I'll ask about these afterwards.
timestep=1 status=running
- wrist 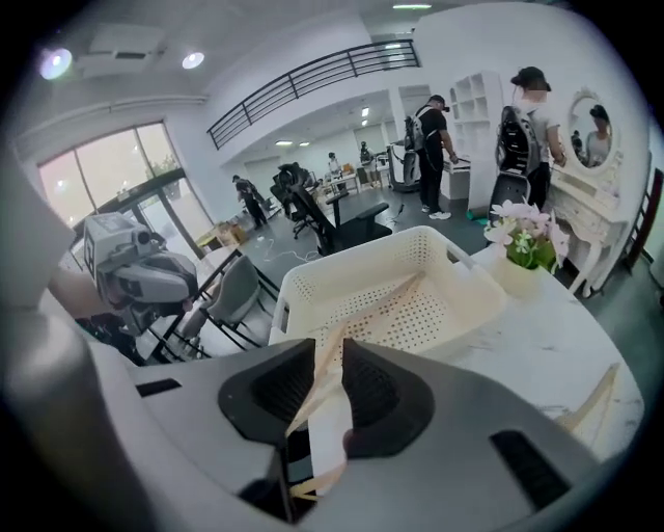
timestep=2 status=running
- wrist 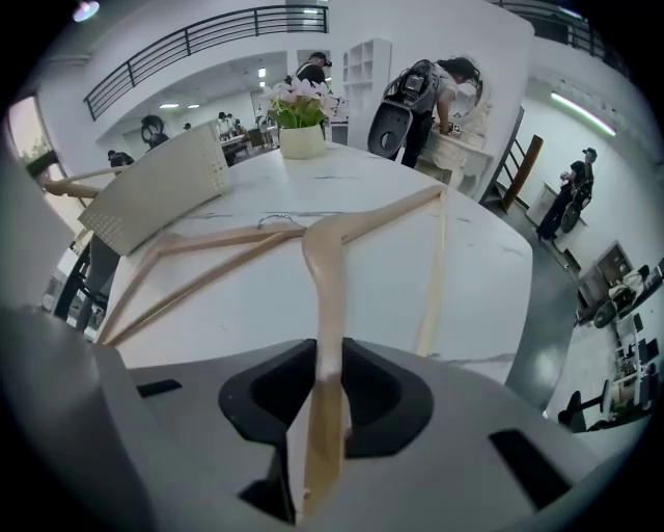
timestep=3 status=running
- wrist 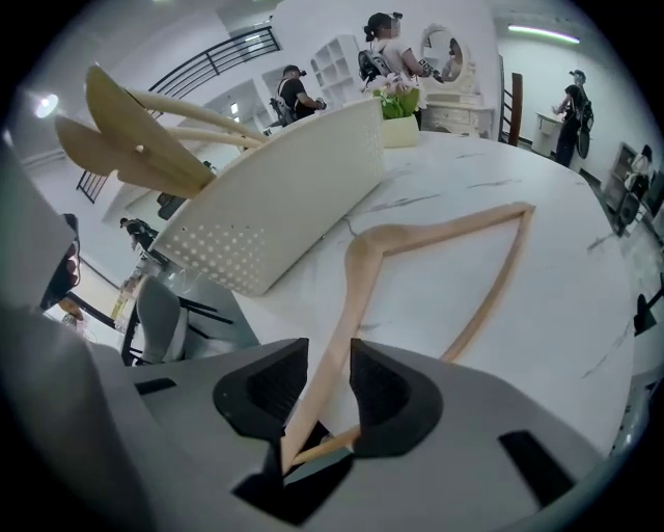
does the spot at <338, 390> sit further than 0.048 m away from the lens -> yes
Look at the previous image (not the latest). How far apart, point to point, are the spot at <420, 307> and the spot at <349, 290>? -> 0.07 m
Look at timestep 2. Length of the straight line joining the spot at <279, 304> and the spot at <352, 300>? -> 0.07 m
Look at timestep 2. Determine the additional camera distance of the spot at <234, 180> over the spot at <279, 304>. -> 0.19 m
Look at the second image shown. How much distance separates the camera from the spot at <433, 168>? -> 1.29 m
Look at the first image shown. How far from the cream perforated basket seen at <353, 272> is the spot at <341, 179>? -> 4.29 m
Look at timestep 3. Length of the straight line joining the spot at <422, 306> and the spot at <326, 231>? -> 0.16 m
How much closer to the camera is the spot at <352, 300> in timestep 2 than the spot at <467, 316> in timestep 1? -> 0.09 m
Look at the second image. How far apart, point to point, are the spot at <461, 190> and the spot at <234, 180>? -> 1.59 m
